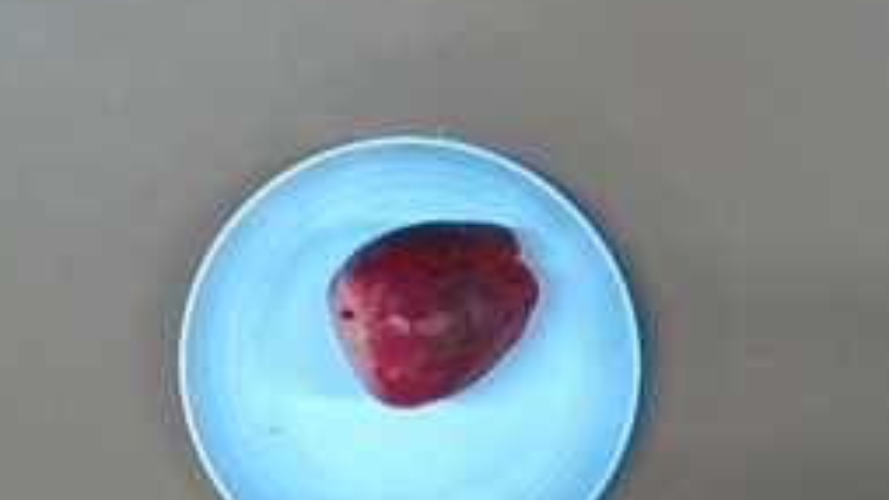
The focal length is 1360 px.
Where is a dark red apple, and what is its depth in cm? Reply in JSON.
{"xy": [432, 302], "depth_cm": 52.1}
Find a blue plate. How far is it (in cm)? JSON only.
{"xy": [439, 494], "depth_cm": 60.8}
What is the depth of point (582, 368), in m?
0.596
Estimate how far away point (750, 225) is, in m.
0.605
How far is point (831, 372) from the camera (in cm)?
61.4
